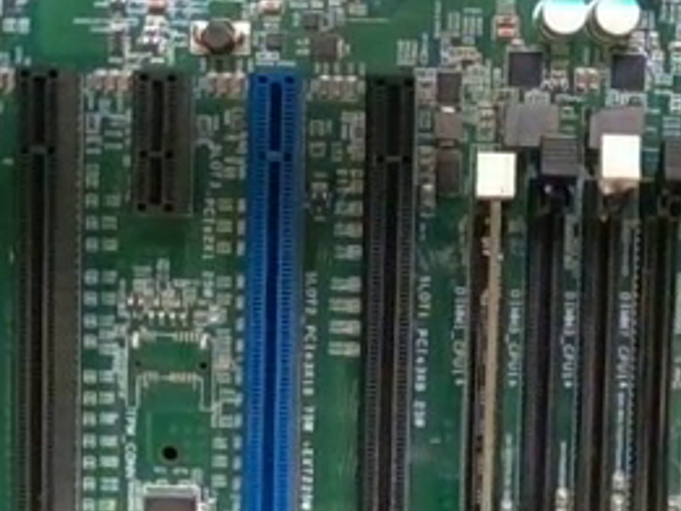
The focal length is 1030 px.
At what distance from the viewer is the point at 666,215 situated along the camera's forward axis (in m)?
0.177

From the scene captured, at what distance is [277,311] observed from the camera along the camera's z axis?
0.184 meters

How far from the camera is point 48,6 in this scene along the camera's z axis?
19.3 cm

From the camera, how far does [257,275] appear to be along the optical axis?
183 millimetres

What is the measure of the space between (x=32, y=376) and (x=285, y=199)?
56mm

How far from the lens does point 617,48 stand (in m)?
0.186

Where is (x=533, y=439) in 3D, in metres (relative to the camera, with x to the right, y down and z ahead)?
(0.036, 0.034, 0.189)

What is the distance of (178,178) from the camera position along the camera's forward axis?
184mm

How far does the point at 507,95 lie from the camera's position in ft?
0.617

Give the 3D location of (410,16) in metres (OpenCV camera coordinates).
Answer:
(0.013, -0.044, 0.189)

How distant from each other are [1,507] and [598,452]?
112 millimetres

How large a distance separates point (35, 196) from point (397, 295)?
0.220 ft

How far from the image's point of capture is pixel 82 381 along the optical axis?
19.6 centimetres

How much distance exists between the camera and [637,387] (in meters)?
0.186

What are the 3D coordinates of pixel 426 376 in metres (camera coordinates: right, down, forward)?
(0.016, 0.023, 0.191)

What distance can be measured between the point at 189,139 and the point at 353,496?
73mm

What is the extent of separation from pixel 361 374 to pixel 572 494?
0.149 feet

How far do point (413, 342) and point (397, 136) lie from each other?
0.039 metres
